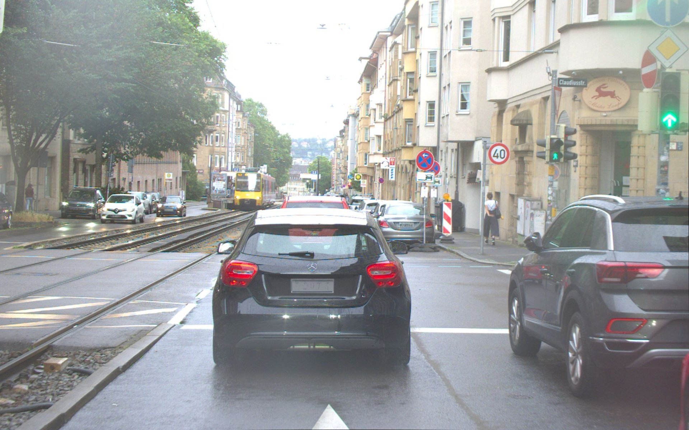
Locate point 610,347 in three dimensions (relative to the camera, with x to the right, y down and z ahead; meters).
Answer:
(1.92, 0.98, 8.82)

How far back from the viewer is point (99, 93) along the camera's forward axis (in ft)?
166

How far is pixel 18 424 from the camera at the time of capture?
27.3ft

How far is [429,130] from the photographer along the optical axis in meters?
68.0

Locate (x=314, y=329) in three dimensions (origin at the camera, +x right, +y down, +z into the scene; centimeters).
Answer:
(-24, 98, 1027)

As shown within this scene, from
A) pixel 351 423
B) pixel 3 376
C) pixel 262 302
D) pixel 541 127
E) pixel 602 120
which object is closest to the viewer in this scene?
pixel 351 423

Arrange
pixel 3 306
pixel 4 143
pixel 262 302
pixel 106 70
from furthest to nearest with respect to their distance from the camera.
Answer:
pixel 4 143 → pixel 106 70 → pixel 3 306 → pixel 262 302

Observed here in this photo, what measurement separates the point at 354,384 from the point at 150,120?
64220mm

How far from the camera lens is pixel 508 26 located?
142ft

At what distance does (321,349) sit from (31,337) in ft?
11.3

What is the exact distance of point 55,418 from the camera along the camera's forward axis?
316 inches

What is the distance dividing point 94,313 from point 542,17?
27.4 metres

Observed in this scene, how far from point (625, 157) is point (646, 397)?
74.0ft

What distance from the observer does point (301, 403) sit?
928 centimetres

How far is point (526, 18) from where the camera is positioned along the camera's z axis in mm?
41977

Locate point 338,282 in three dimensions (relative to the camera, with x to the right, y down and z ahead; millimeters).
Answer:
(-34, 602, 10320)

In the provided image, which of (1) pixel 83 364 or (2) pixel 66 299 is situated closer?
(1) pixel 83 364

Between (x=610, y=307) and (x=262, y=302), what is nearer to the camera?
(x=610, y=307)

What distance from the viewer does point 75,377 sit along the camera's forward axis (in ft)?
34.9

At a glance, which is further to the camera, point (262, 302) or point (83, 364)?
point (83, 364)

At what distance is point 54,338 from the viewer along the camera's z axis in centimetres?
1223

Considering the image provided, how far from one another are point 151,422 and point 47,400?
1.55 m

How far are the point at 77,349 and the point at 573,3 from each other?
24896 mm
